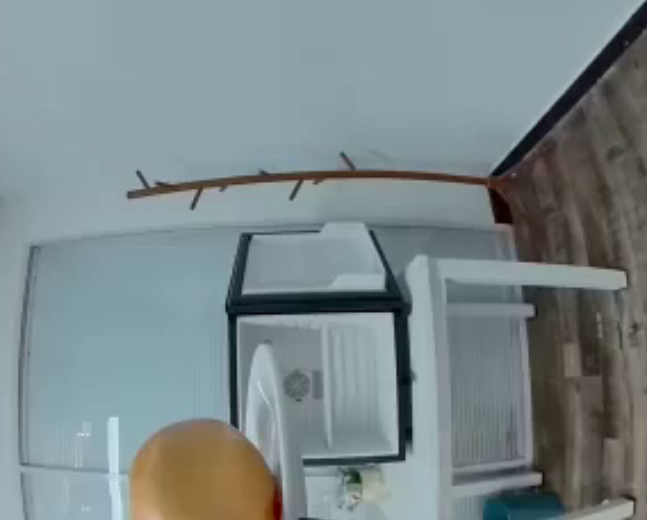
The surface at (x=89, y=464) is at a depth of 1073 millimeters.
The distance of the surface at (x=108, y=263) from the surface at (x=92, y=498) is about 1033 millimeters.
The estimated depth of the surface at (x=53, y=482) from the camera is 1013 millimeters.
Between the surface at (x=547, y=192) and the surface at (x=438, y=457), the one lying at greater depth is the surface at (x=547, y=192).
